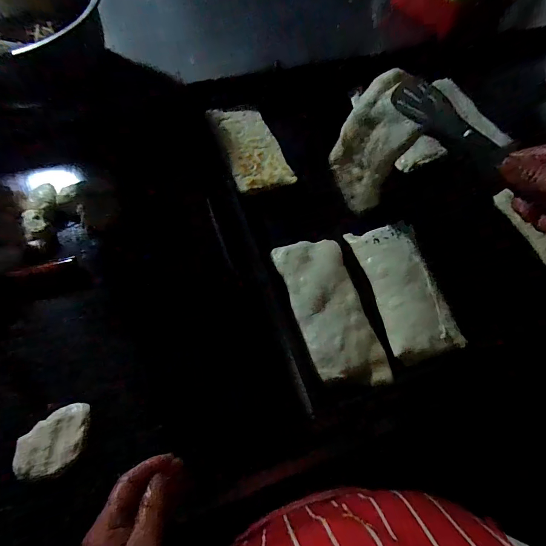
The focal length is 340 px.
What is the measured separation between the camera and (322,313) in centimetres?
40.9

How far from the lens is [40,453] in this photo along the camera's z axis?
0.482 m

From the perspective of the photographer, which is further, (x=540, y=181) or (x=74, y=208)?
(x=74, y=208)

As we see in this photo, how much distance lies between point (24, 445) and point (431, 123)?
65.7 cm

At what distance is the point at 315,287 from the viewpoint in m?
0.422

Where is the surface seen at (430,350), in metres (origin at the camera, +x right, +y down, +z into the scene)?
(0.183, 0.090, 0.396)

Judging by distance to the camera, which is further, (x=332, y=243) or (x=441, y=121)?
(x=332, y=243)

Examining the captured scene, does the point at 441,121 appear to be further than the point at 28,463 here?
No

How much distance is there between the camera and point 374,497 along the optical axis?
11.87 inches

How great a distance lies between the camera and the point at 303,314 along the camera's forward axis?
411 mm

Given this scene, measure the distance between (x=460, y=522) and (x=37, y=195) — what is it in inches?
31.06

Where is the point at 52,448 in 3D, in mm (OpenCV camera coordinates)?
(-317, 253, 492)

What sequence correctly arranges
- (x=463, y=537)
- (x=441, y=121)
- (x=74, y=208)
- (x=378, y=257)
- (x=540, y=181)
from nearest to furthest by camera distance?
(x=463, y=537) < (x=540, y=181) < (x=441, y=121) < (x=378, y=257) < (x=74, y=208)

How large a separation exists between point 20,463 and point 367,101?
639 mm

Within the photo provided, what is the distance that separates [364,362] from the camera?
39.6cm

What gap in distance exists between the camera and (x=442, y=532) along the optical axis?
0.247m

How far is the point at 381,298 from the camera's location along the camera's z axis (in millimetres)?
437

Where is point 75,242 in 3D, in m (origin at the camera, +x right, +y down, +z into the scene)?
(-0.384, -0.059, 0.665)

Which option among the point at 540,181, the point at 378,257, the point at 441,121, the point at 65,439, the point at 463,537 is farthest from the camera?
the point at 65,439

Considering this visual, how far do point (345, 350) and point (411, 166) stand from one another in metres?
0.323

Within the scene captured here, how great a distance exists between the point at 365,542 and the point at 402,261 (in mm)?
307

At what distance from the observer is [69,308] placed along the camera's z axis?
0.683 meters

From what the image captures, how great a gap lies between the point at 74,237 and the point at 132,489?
51.4 centimetres
